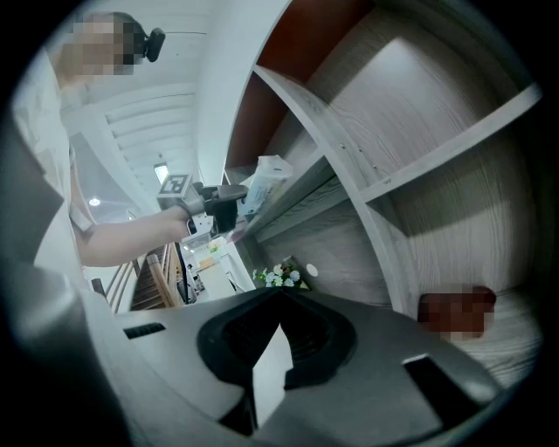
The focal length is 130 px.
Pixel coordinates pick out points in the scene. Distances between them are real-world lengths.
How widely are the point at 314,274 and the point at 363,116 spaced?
448 mm

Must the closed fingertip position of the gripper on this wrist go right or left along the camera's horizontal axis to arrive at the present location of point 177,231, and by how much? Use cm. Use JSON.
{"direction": "left", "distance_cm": 17.8}

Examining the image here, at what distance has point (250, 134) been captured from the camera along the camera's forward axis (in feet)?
1.023

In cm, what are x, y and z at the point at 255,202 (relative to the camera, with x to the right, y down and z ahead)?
(-5.3, -3.9, 28.0)

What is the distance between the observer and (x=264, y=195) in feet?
0.863

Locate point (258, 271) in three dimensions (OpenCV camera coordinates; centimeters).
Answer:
(-11.3, 26.0, 65.2)

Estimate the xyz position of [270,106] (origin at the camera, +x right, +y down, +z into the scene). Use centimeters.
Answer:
(-2.2, -26.8, 25.0)

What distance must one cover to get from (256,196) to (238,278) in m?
2.018

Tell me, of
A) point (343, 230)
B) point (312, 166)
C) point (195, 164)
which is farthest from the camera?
point (195, 164)

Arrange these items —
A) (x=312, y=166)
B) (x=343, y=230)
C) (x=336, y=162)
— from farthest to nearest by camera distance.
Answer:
(x=343, y=230)
(x=312, y=166)
(x=336, y=162)

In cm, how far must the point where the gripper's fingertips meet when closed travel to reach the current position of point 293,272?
35.7

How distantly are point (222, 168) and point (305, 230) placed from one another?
81.5 centimetres

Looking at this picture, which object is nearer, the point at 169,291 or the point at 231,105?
the point at 231,105

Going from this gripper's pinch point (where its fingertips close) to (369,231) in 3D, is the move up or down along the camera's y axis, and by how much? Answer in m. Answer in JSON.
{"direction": "up", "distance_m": 0.042}

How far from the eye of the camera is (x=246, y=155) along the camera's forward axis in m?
0.396

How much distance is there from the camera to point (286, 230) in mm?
463

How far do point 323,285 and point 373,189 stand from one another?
39.0 centimetres

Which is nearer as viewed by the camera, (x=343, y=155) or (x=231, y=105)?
(x=343, y=155)

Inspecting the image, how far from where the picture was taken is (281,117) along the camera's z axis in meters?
0.299

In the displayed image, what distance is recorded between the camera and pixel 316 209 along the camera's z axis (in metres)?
0.322

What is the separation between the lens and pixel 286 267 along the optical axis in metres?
0.471

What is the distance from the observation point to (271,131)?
0.337 m

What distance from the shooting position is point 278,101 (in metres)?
0.245

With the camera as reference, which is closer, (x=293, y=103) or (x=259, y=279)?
(x=293, y=103)

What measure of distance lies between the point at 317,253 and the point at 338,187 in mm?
213

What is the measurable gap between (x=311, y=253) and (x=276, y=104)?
425 millimetres

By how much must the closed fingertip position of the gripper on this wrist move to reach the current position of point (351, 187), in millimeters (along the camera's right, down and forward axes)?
(80, -87, 16)
